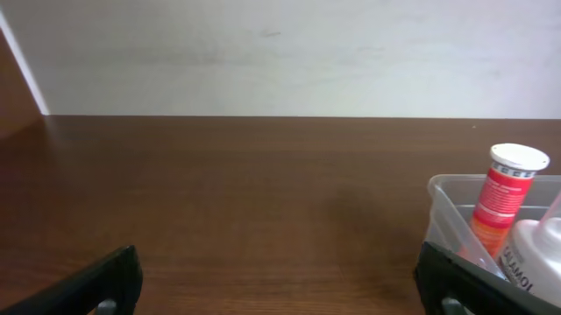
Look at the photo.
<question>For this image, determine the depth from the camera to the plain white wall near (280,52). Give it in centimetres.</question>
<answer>around 56.2 cm</answer>
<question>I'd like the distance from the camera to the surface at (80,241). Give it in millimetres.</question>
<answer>around 331 mm</answer>
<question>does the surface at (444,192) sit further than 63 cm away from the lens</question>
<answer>no</answer>
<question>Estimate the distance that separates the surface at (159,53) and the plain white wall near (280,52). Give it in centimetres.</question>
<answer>around 24.5 cm</answer>
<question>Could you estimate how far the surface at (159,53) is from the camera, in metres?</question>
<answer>around 0.572 m</answer>
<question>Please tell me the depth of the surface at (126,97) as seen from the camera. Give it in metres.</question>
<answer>around 0.623 m</answer>
